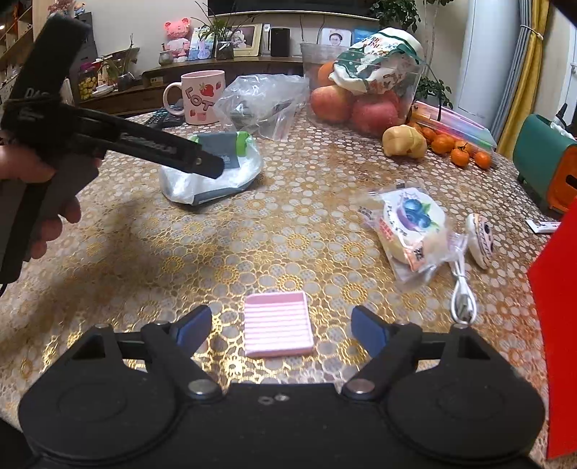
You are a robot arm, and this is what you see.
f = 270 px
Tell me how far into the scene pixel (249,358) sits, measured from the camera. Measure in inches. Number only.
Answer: 6.2
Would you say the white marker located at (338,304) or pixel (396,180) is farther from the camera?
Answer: not in frame
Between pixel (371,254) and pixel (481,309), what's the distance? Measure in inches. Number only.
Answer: 4.4
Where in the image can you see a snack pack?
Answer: (410,231)
